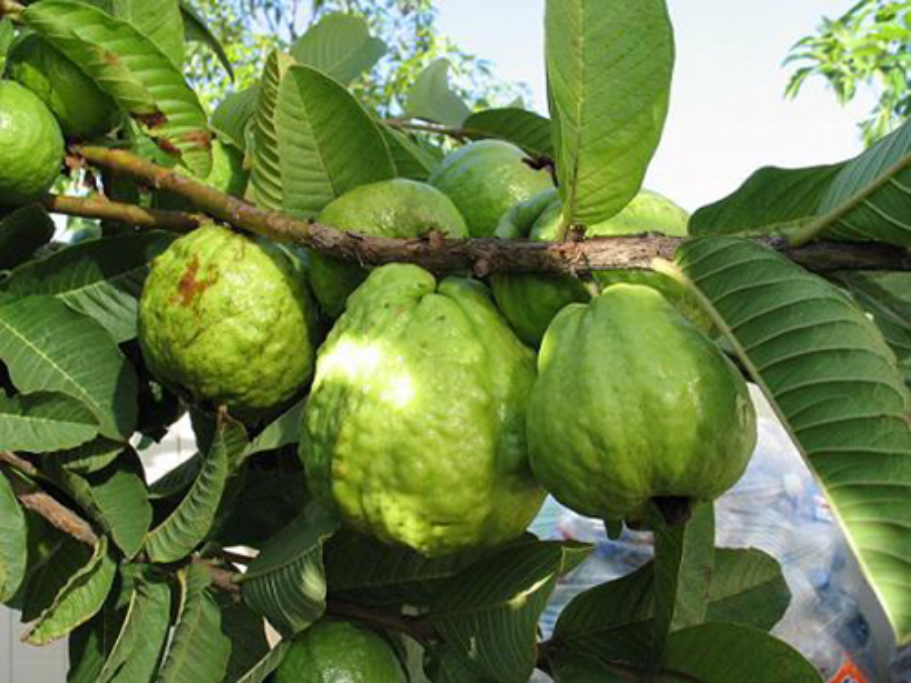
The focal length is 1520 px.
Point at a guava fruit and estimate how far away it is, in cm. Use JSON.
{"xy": [421, 417], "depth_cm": 48.0}
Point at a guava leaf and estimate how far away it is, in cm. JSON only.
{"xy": [634, 603], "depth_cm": 58.9}
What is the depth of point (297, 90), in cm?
57.3
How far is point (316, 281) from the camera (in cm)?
57.0
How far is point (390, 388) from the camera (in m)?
0.486
